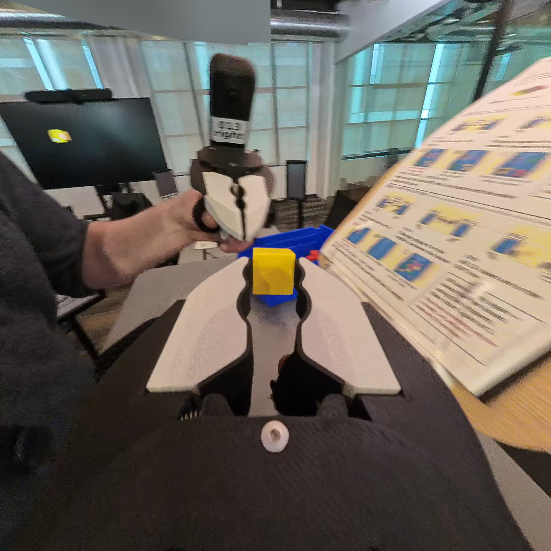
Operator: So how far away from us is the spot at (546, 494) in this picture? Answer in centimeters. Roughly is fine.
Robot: Roughly 25 cm.
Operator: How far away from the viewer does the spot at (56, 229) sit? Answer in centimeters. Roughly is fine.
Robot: The camera is 32 cm from the spot at (56, 229).
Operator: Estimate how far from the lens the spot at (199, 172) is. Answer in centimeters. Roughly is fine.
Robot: Close to 23 cm.
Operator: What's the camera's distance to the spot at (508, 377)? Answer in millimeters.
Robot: 172 mm from the camera.
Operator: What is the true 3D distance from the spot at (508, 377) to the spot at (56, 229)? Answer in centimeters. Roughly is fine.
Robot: Approximately 52 cm.
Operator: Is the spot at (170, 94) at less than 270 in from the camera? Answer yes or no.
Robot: yes
